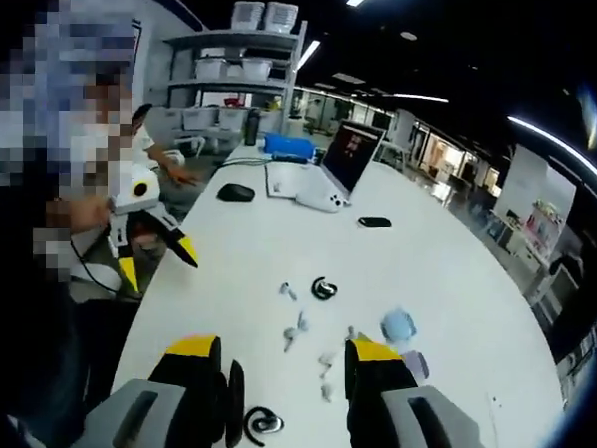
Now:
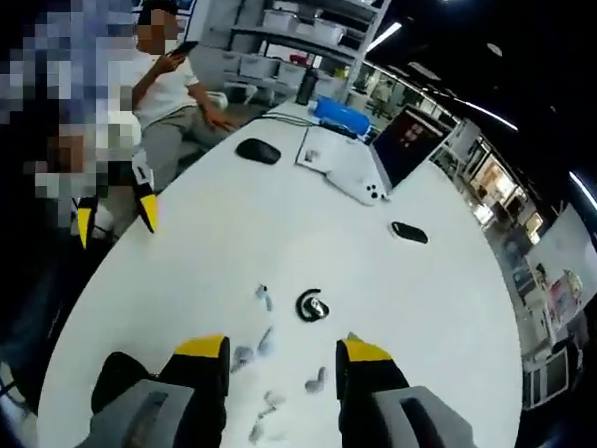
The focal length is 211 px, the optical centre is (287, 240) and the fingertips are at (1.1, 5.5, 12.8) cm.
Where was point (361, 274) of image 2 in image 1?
[350, 260]
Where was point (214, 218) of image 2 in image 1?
[225, 250]
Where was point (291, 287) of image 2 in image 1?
[304, 279]
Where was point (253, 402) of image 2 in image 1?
[311, 366]
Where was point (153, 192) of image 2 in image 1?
[184, 235]
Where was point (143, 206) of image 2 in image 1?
[182, 247]
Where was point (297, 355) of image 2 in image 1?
[327, 325]
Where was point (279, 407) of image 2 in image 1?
[333, 363]
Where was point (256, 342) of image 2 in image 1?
[295, 323]
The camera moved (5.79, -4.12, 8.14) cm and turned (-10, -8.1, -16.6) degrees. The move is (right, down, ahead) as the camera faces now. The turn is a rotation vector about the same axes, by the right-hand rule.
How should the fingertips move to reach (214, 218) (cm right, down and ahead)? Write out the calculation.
Same point in image 1: (225, 250)
Lens distortion: small
Corrected for the turn = (225, 250) rotated by (10, 8.1, 16.6) degrees = (260, 200)
Shift in x = 260 − 214 = 46 px
Pixels from centre = 260 − 287 = -27 px
Depth = (focal length × move right − pixels from centre × move ahead) / shift = (211 × 5.79 − (-27) × 8.14) / 46 = (1221.69 − (-219.78)) / 46 = 1441.47 / 46 = 31.3 cm
Right of the camera ≈ -11.3 cm
Down from the camera ≈ -3.4 cm
From the fingertips = (right, down, depth) − fingertips = (-11.3, -3.4, 31.3) − (1.1, 5.5, 12.8) = (-12.4, -8.9, 18.5) cm
Would the fingertips close on that exact spot? no
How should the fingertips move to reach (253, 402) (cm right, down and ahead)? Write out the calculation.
Same point in image 1: (311, 366)
Lens distortion: too large to triangulate
Depth ≈ 16.7 cm
Right of the camera ≈ -3.4 cm
Down from the camera ≈ 16.6 cm
From the fingertips = (right, down, depth) − fingertips = (-3.4, 16.6, 16.7) − (1.1, 5.5, 12.8) = (-4.5, 11.1, 3.9) cm
Would the fingertips close on that exact spot? no
